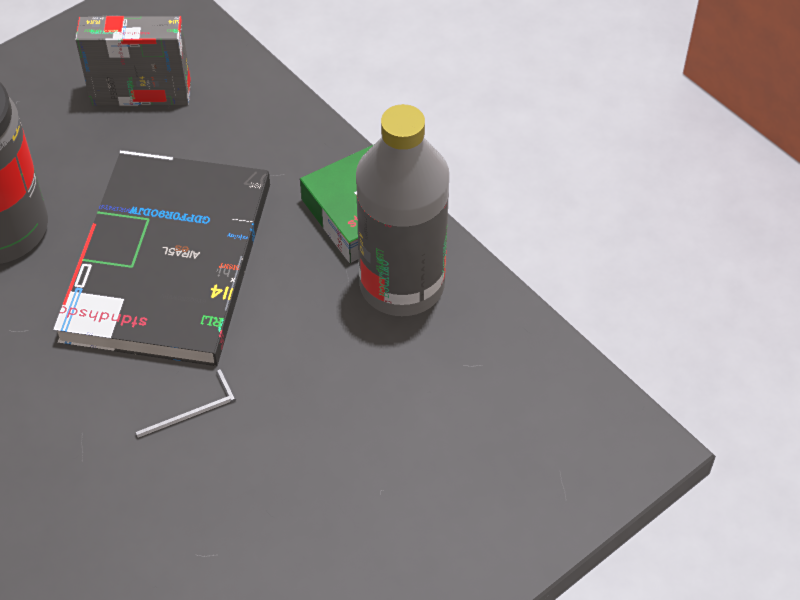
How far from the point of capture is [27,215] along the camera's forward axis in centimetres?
115.2

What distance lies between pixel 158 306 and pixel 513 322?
0.27 m

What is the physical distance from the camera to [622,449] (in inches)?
42.54

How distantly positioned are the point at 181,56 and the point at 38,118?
0.14m

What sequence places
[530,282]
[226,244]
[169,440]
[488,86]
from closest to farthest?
[169,440], [226,244], [530,282], [488,86]

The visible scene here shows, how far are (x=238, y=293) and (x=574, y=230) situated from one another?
1.01 m

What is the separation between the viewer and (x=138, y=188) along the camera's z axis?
1200mm

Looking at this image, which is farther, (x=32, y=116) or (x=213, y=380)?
(x=32, y=116)

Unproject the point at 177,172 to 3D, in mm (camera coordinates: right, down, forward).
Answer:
(-179, -102, 1210)

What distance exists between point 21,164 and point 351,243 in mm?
254

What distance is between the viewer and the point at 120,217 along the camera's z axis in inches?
46.56

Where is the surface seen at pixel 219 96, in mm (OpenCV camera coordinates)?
(-154, -174, 1284)

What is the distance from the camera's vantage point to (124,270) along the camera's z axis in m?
1.15

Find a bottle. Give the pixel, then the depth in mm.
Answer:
(402, 216), 1052 mm

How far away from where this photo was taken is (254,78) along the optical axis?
1.30 m

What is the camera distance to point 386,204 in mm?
1047

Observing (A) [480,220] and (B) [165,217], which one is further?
(A) [480,220]

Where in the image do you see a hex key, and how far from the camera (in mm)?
(195, 411), 1093 mm

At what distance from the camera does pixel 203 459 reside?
42.32 inches
